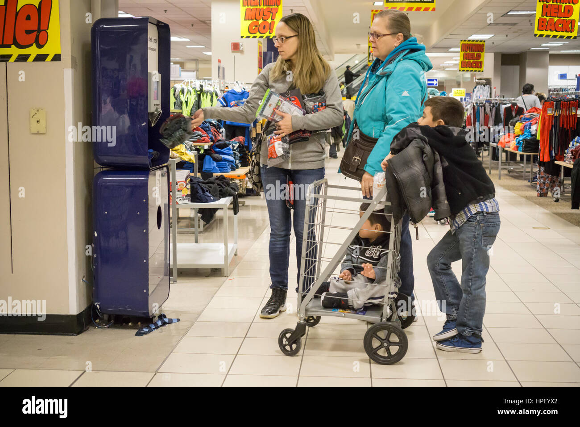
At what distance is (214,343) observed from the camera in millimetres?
3199

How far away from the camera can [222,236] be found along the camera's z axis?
6.38 metres

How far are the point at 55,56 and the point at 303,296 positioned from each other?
190cm

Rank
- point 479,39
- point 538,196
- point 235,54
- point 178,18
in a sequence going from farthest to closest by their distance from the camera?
point 479,39 → point 178,18 → point 235,54 → point 538,196

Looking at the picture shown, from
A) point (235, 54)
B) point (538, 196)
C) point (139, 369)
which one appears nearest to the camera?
point (139, 369)

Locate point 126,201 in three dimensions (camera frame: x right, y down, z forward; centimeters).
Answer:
(-93, -7, 326)

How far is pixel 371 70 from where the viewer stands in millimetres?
3334

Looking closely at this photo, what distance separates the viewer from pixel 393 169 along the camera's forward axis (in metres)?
2.69

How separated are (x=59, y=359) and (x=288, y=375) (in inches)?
46.7

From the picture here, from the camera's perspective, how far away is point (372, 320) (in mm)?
2959

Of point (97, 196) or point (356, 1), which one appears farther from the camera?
point (356, 1)

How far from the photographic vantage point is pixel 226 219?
4.64 m

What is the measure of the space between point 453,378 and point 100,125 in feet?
7.55

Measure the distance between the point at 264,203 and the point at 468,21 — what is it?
863 centimetres

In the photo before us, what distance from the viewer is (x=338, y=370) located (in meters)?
2.83

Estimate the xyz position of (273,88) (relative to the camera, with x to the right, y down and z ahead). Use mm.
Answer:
(-100, -770, 3521)

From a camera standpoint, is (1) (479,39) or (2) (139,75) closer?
(2) (139,75)

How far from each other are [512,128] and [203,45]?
1322cm

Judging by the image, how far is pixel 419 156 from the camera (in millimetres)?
2725

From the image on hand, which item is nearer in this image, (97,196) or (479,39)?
(97,196)

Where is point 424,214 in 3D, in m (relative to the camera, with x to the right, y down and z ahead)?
(0.64, 0.01, 2.72)

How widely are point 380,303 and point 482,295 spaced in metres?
0.53
